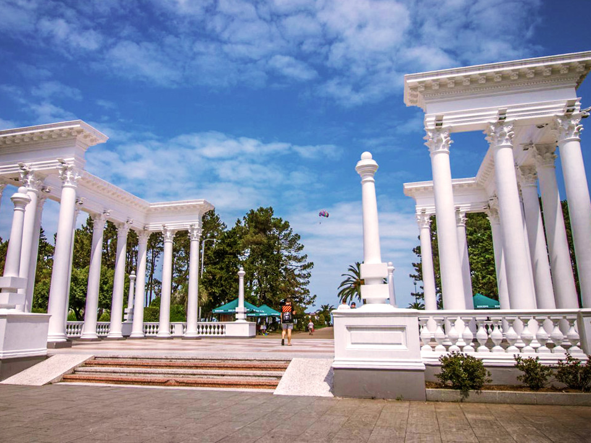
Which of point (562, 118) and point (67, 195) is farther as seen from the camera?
point (67, 195)

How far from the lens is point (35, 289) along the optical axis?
35079 mm

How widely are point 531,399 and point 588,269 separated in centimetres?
600

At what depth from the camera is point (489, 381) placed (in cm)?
789

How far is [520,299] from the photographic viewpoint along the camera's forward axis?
1159 cm

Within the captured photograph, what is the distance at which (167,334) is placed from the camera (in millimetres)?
24149

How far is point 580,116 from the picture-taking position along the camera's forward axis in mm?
12506

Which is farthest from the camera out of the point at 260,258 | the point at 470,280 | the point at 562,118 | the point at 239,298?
the point at 260,258

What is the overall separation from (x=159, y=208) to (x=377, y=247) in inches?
785

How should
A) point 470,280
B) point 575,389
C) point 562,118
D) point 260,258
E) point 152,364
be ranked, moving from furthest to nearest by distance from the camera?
point 260,258 > point 470,280 > point 562,118 > point 152,364 > point 575,389

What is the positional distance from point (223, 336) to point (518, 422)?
21204mm

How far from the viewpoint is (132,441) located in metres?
4.65

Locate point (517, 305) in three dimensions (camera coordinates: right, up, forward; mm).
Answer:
(6290, -2401, 11527)

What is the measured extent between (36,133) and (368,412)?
17.3 m

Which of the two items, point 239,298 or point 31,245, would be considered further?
point 239,298

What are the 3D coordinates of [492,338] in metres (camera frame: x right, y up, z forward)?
(4.14, -2.46, 8.53)

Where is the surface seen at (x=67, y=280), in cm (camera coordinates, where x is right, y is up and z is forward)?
(-976, -254, 1677)

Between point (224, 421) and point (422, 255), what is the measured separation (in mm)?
17522

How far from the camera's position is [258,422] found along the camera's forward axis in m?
5.66

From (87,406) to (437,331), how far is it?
702cm

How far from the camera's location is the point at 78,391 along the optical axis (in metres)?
8.59

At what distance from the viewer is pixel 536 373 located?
25.3ft

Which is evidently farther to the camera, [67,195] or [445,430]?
[67,195]
